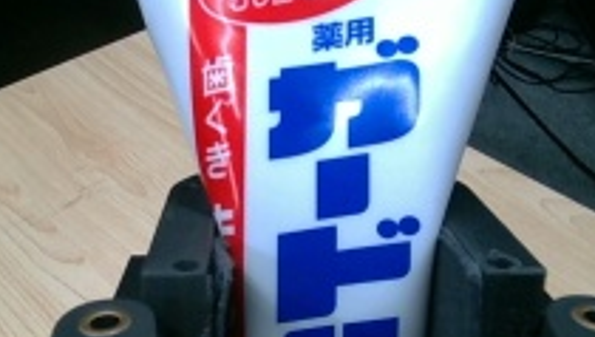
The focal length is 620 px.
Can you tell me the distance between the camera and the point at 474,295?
0.236 feet

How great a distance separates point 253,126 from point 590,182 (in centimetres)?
154.6

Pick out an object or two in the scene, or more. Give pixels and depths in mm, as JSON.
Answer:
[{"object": "tube", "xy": [341, 188], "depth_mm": 76}]

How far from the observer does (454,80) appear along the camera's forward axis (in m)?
0.07

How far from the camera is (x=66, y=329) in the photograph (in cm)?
6.4

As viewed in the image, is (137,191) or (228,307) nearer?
(228,307)

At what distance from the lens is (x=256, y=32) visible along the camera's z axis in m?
0.07

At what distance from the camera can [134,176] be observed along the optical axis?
39.7 centimetres

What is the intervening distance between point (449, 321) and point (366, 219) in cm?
1.7

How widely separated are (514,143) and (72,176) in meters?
1.37

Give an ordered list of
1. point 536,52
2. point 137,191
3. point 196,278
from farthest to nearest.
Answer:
point 536,52 → point 137,191 → point 196,278

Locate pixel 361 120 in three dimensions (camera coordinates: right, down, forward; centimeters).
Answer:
(0.7, -0.6, 7.4)

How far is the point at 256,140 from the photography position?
74mm

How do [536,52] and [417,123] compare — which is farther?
[536,52]

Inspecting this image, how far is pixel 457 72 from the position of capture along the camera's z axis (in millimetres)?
74

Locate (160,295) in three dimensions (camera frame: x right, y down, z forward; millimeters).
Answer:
(-16, 15, 70)

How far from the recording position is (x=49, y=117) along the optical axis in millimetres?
443
